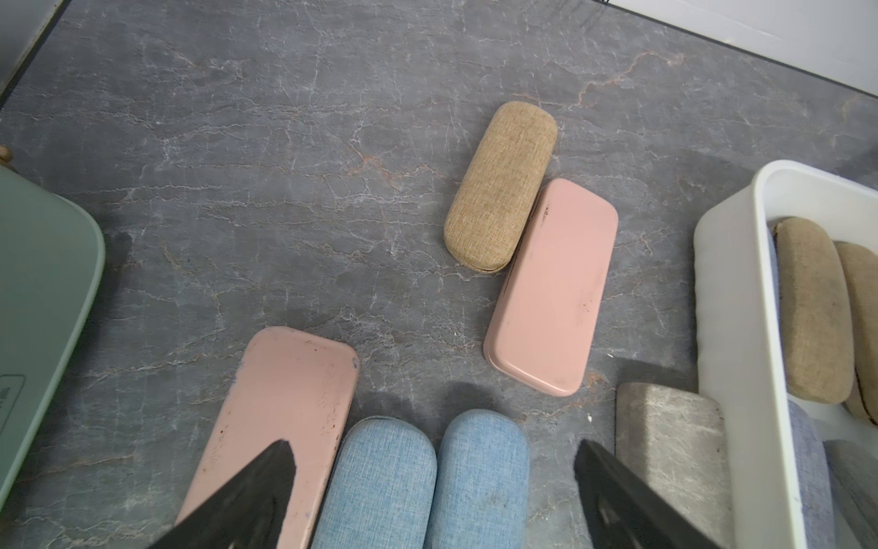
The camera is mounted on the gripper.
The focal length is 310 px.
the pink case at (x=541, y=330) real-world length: 6.4 in
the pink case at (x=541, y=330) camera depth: 8.8 in
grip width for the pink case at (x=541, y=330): 2.9 in
